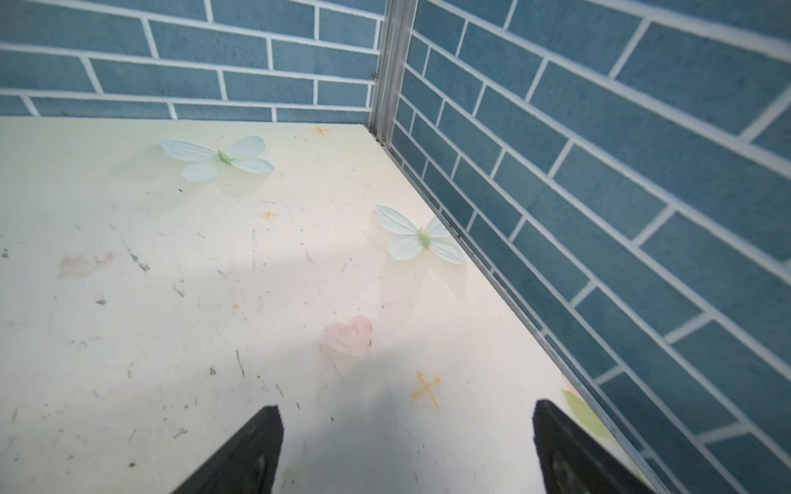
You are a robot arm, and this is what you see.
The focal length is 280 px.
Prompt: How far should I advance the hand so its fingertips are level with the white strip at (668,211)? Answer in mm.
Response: About 146mm.

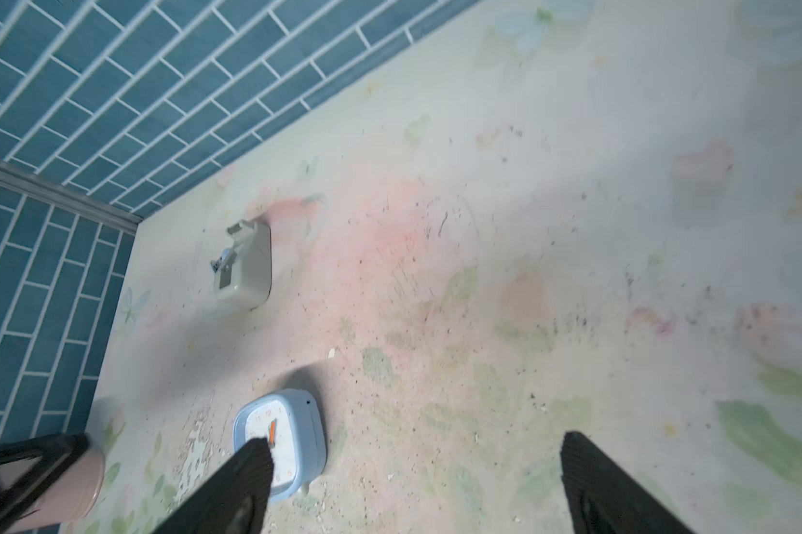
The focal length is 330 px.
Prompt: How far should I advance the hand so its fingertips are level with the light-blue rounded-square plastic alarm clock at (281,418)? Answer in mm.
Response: About 168mm.

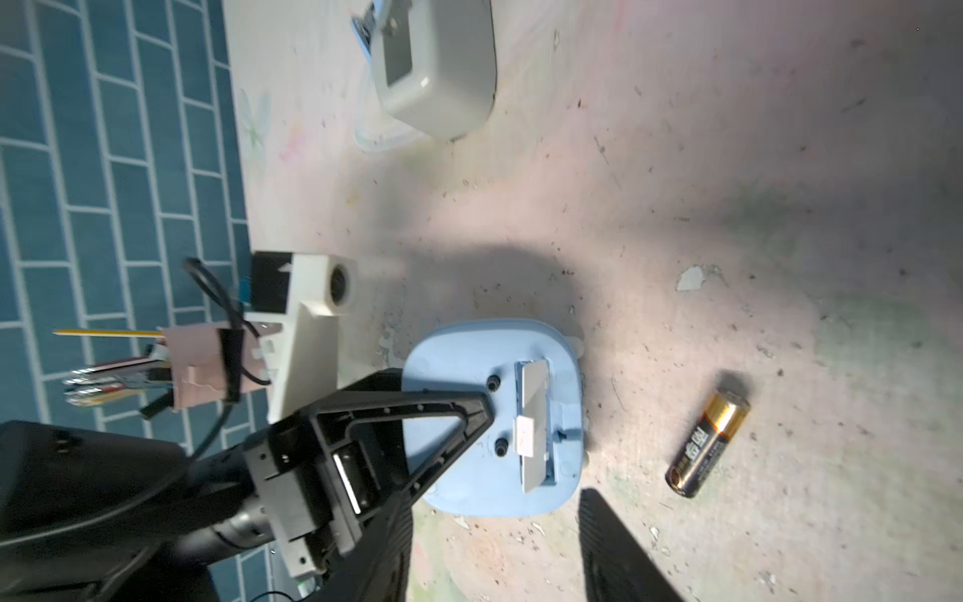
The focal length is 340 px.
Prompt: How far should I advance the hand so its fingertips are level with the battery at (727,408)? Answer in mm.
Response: About 47mm.

